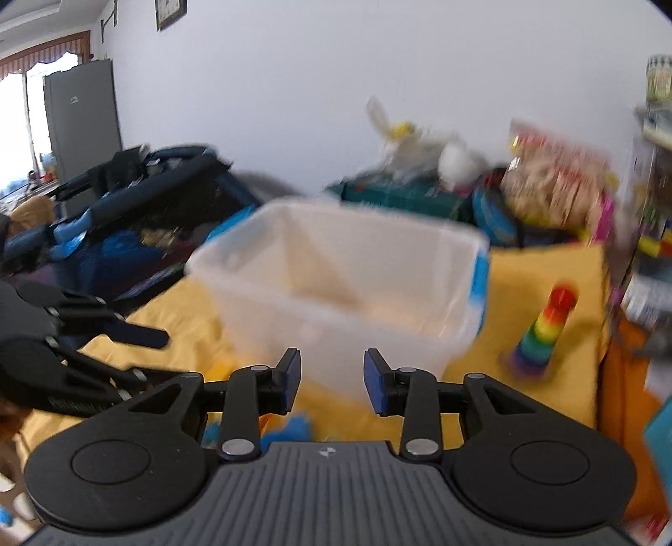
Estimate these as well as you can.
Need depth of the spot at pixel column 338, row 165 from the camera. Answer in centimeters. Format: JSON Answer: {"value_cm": 77.7}
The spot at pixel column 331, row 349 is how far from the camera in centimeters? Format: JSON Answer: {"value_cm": 24.0}
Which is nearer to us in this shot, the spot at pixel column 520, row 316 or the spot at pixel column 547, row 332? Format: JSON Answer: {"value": "spot at pixel column 547, row 332"}
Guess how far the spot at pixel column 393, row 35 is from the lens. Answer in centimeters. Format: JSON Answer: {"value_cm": 51.4}
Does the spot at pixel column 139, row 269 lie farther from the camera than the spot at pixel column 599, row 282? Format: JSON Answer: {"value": true}
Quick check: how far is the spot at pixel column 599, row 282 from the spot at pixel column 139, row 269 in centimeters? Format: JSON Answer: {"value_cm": 94.8}
